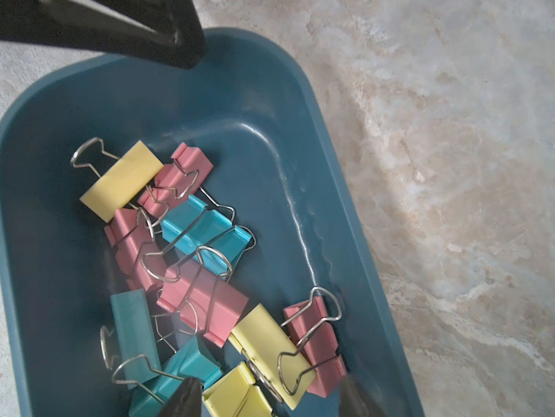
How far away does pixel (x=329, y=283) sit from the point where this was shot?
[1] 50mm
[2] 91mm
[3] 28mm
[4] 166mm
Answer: 4
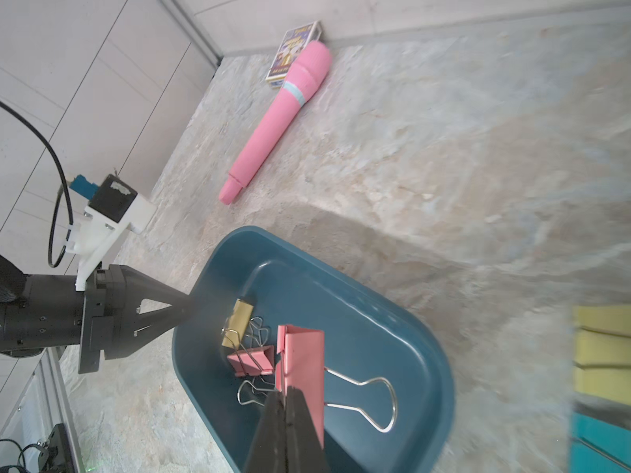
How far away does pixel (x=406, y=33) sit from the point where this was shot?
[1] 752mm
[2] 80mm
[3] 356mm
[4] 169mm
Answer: 3
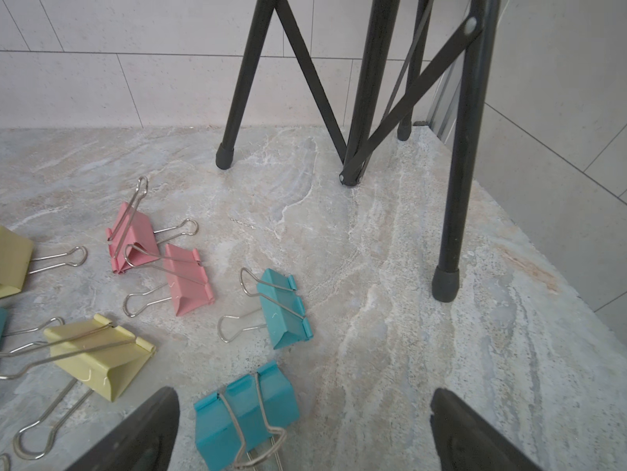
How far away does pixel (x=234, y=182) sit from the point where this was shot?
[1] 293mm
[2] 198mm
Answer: 1
